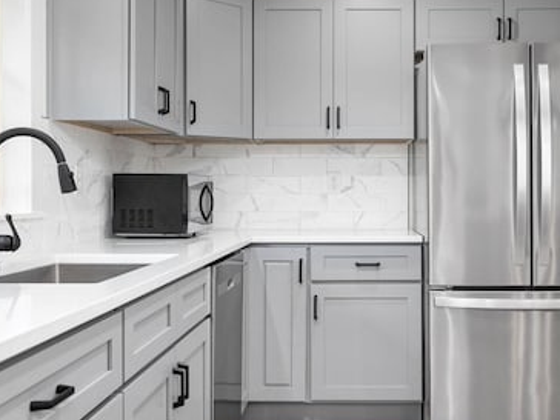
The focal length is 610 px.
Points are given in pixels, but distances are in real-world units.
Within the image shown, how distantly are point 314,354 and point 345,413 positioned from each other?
13.6 inches

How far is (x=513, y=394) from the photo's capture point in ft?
9.10

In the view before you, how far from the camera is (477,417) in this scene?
2.80 metres

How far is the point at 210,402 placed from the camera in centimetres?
233

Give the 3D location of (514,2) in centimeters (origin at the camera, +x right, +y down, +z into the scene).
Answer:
(131, -116, 325)

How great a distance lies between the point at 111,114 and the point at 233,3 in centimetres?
118

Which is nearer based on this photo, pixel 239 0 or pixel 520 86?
pixel 520 86

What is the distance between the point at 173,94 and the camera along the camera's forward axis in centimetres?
310

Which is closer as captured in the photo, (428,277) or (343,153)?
(428,277)

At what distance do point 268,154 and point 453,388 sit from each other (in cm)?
175

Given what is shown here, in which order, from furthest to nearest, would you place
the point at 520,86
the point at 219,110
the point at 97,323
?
the point at 219,110 → the point at 520,86 → the point at 97,323

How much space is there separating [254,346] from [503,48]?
1908 millimetres

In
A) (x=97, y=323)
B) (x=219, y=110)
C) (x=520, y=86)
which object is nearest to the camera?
(x=97, y=323)

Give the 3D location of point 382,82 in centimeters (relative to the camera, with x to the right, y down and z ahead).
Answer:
(58, -72, 337)

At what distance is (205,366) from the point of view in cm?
227

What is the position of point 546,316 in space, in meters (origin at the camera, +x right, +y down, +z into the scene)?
(1.24, 0.50, 2.74)

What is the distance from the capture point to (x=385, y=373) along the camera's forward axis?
10.0ft

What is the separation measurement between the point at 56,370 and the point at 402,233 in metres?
2.53

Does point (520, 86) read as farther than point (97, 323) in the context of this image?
Yes

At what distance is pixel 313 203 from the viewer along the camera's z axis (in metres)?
3.75

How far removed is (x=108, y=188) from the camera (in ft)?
10.4

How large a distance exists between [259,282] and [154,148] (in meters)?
1.18

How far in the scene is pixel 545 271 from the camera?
273 centimetres
